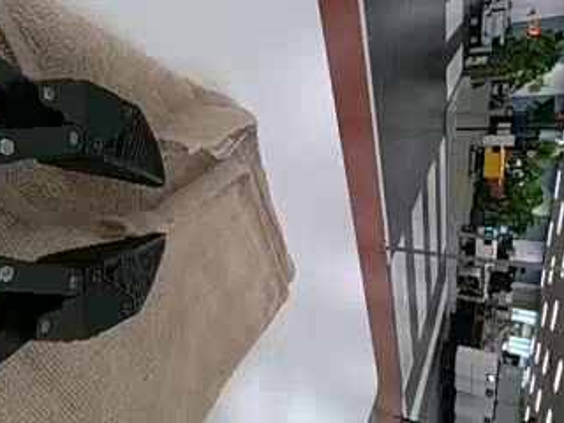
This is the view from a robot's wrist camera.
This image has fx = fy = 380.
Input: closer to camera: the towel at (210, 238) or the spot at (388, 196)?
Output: towel at (210, 238)
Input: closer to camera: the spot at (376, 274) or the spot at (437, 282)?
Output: spot at (376, 274)
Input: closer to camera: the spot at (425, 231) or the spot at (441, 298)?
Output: spot at (425, 231)
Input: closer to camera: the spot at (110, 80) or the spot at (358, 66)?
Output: spot at (110, 80)
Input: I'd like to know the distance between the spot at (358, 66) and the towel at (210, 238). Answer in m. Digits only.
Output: 2.78
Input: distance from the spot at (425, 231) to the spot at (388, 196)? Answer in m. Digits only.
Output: 1.92
